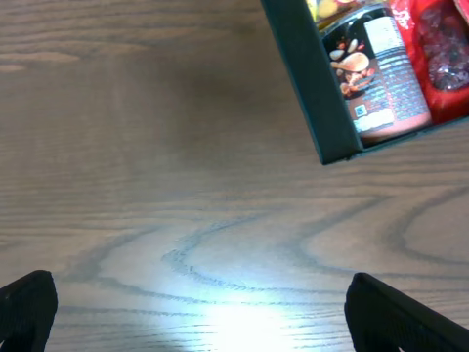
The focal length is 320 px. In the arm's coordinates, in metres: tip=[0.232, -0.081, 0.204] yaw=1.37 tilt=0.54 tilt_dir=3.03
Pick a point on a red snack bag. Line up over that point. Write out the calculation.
Red snack bag: at (459, 81)
Where the gripper would land: (208, 228)
Error right in the picture ≈ 0.201 m
Error up in the picture ≈ 0.122 m
Picture right, in the arm's axes = (cos(yaw), sin(yaw)) = (cos(1.37), sin(1.37)) = (0.199, 0.980)
Picture up, in the arm's axes = (-sin(yaw), cos(yaw)) = (-0.980, 0.199)
Move = error right × picture right + error up × picture up = 0.201 × (0.199, 0.980) + 0.122 × (-0.980, 0.199) = (-0.080, 0.221) m
Target = tip + move = (0.232, -0.081) + (-0.080, 0.221) = (0.152, 0.140) m
Distance to move = √((-0.080)² + 0.221²) = 0.235 m
Lined up already (within 0.02 m)? 0.235 ≥ 0.02, so no
